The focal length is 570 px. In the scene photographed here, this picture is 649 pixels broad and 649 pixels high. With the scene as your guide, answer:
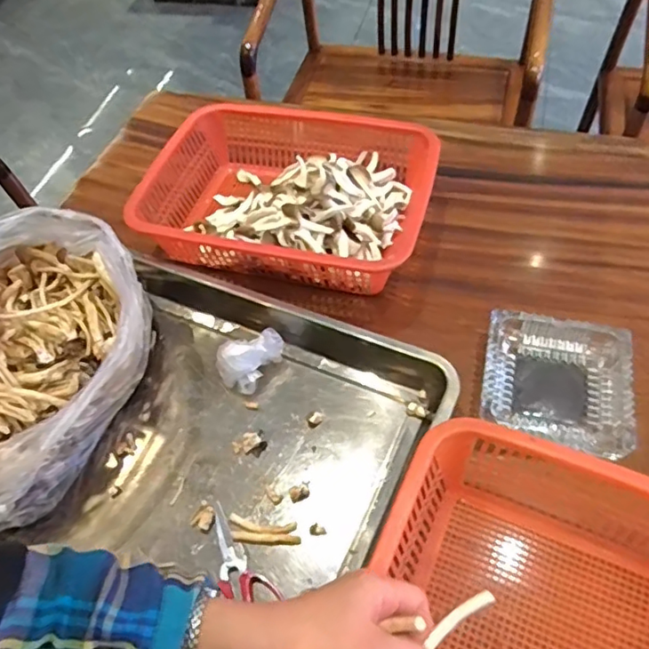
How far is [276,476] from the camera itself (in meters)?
0.608

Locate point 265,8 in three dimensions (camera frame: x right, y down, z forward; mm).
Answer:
(-128, -684, 1234)

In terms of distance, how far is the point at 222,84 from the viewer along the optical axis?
2.268 m

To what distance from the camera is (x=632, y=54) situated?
1361 millimetres

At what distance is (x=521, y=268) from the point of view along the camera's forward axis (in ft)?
2.447

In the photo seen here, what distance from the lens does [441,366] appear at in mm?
593

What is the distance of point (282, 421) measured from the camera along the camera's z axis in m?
0.646

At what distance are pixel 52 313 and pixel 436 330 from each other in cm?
44.8

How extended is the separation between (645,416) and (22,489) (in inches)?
25.09

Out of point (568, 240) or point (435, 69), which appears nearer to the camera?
point (568, 240)

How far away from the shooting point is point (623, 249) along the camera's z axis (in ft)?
2.446

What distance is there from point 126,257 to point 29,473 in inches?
9.98

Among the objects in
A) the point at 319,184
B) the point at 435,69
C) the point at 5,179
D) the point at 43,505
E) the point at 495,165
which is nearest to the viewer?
the point at 43,505

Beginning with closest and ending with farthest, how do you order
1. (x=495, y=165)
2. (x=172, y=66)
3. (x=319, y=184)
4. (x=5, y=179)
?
(x=319, y=184), (x=495, y=165), (x=5, y=179), (x=172, y=66)

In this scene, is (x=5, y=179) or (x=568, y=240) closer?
(x=568, y=240)

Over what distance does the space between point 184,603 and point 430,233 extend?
0.584 metres

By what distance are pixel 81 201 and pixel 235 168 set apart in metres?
0.245

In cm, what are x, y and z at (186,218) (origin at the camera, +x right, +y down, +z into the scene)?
(-20.5, -15.7, 84.5)

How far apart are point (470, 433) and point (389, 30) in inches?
53.20

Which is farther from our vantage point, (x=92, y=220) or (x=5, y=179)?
(x=5, y=179)

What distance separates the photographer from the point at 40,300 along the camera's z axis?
679 millimetres

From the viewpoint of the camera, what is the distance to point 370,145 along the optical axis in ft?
2.740

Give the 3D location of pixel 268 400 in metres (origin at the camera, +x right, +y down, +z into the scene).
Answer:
(-0.066, 0.090, 0.672)
